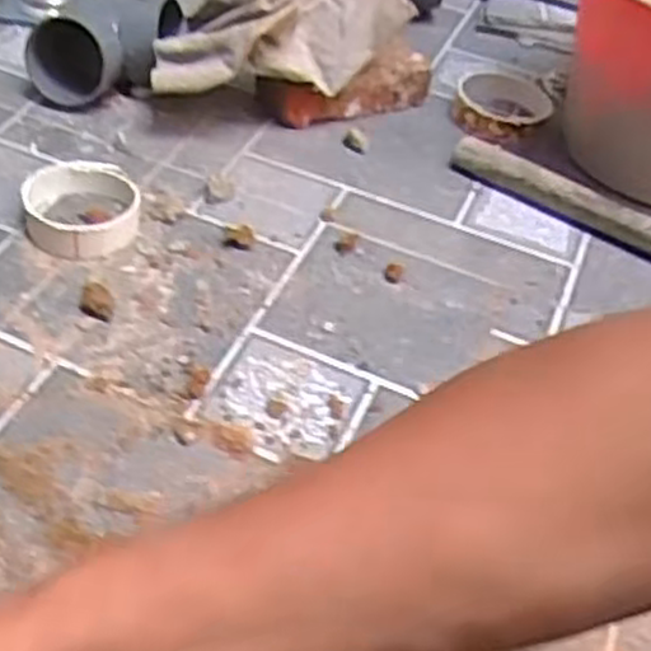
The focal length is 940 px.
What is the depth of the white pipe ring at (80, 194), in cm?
74.5
